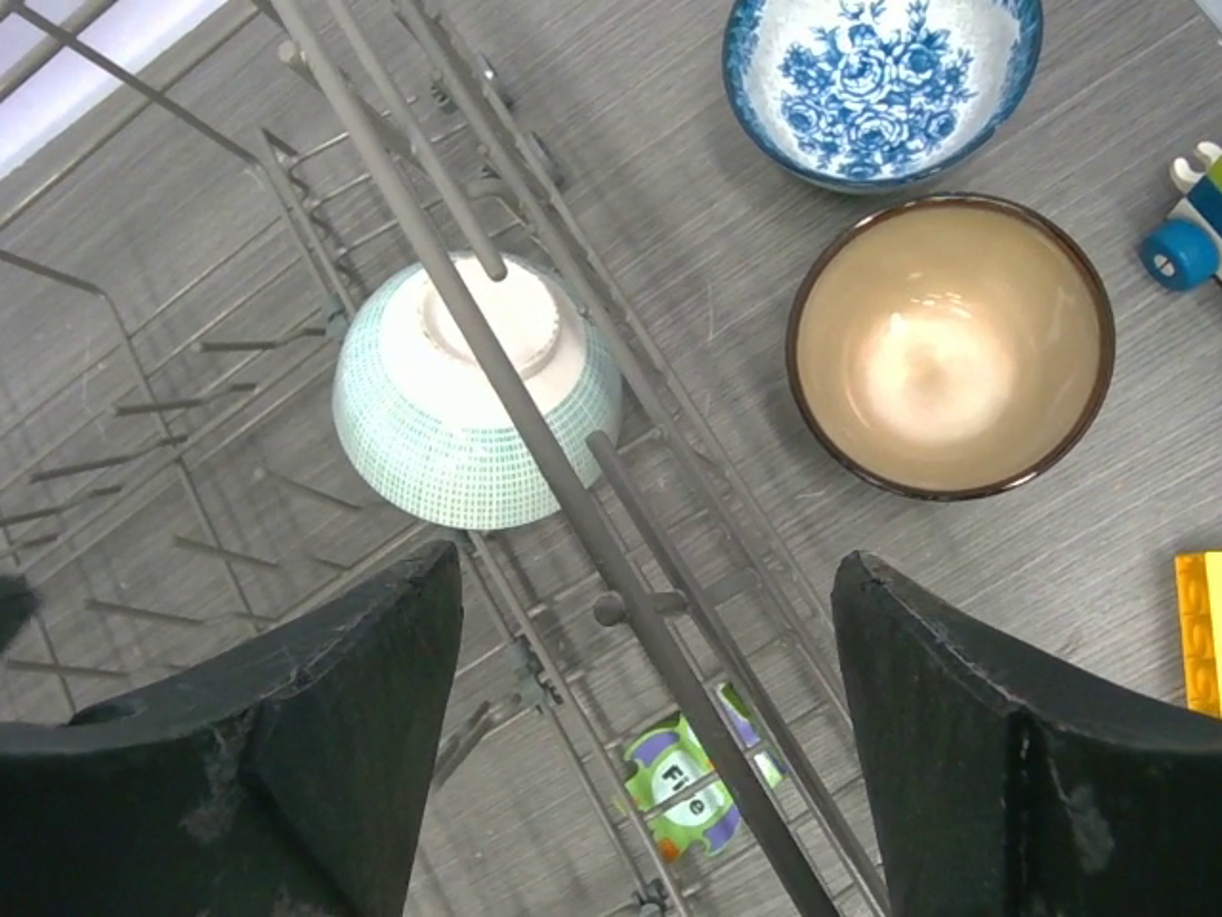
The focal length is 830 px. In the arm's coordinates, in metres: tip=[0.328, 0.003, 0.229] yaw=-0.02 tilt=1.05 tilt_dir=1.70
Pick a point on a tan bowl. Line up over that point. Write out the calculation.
Tan bowl: pixel (949, 344)
Going straight down, the gripper lands at: (787, 587)
Error right in the picture ≈ 0.071 m
Error up in the picture ≈ 0.097 m
Picture right, in the arm's axes = (cos(yaw), sin(yaw)) = (cos(-0.02), sin(-0.02)) = (1.000, -0.020)
Picture up, in the arm's axes = (-sin(yaw), cos(yaw)) = (0.020, 1.000)
Move = error right · picture right + error up · picture up = 0.071 · (1.000, -0.020) + 0.097 · (0.020, 1.000) = (0.073, 0.096) m
New position = tip + move = (0.328, 0.003) + (0.073, 0.096) = (0.401, 0.099) m
Length of the move = √(0.073² + 0.096²) = 0.121 m
Lined up before moving (within 0.02 m)? 0.121 ≥ 0.02, so no
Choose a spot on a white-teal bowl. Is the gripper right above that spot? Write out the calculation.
White-teal bowl: pixel (426, 434)
Going straight down, the gripper lands at: (787, 587)
Error right in the picture ≈ -0.103 m
Error up in the picture ≈ 0.050 m
Picture right, in the arm's axes = (cos(yaw), sin(yaw)) = (cos(-0.02), sin(-0.02)) = (1.000, -0.020)
Picture up, in the arm's axes = (-sin(yaw), cos(yaw)) = (0.020, 1.000)
Move = error right · picture right + error up · picture up = -0.103 · (1.000, -0.020) + 0.050 · (0.020, 1.000) = (-0.102, 0.052) m
New position = tip + move = (0.328, 0.003) + (-0.102, 0.052) = (0.226, 0.055) m
Length of the move = √((-0.102)² + 0.052²) = 0.114 m
Lined up (within 0.02 m)? 0.114 ≥ 0.02, so no
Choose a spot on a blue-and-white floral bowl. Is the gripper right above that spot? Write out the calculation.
Blue-and-white floral bowl: pixel (877, 85)
Going straight down, the gripper lands at: (787, 587)
Error right in the picture ≈ 0.049 m
Error up in the picture ≈ 0.217 m
Picture right, in the arm's axes = (cos(yaw), sin(yaw)) = (cos(-0.02), sin(-0.02)) = (1.000, -0.020)
Picture up, in the arm's axes = (-sin(yaw), cos(yaw)) = (0.020, 1.000)
Move = error right · picture right + error up · picture up = 0.049 · (1.000, -0.020) + 0.217 · (0.020, 1.000) = (0.053, 0.216) m
New position = tip + move = (0.328, 0.003) + (0.053, 0.216) = (0.381, 0.219) m
Length of the move = √(0.053² + 0.216²) = 0.222 m
Lined up (within 0.02 m)? 0.222 ≥ 0.02, so no
